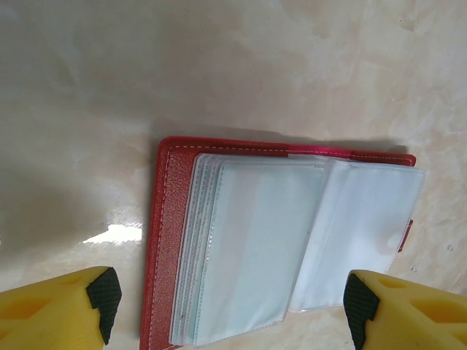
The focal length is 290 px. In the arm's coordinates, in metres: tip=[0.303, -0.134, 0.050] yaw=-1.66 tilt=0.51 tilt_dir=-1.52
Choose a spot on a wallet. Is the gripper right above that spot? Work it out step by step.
Wallet: at (263, 225)
Spot straight below the gripper: (198, 240)
Gap right in the image ≈ 0.029 m
Gap up in the image ≈ 0.000 m
Image right, in the arm's axes = (cos(yaw), sin(yaw)) = (cos(-1.66), sin(-1.66)) = (-0.089, -0.996)
Image up, in the arm's axes = (-sin(yaw), cos(yaw)) = (0.996, -0.089)
Move = gap right * image right + gap up * image up = 0.029 * (-0.089, -0.996) + 0.000 * (0.996, -0.089) = (-0.003, -0.029) m
New position = tip + move = (0.303, -0.134) + (-0.003, -0.029) = (0.300, -0.163) m
Length of the move = sqrt((-0.003)^2 + (-0.029)^2) = 0.029 m
Lined up (within 0.02 m)? 0.029 >= 0.02, so no
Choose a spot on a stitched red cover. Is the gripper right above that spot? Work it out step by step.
Stitched red cover: at (177, 152)
Spot straight below the gripper: (198, 240)
Gap right in the image ≈ -0.005 m
Gap up in the image ≈ 0.037 m
Image right, in the arm's axes = (cos(yaw), sin(yaw)) = (cos(-1.66), sin(-1.66)) = (-0.089, -0.996)
Image up, in the arm's axes = (-sin(yaw), cos(yaw)) = (0.996, -0.089)
Move = gap right * image right + gap up * image up = -0.005 * (-0.089, -0.996) + 0.037 * (0.996, -0.089) = (0.037, 0.002) m
New position = tip + move = (0.303, -0.134) + (0.037, 0.002) = (0.340, -0.132) m
Length of the move = sqrt(0.037^2 + 0.002^2) = 0.037 m
Lined up (within 0.02 m)? 0.037 >= 0.02, so no
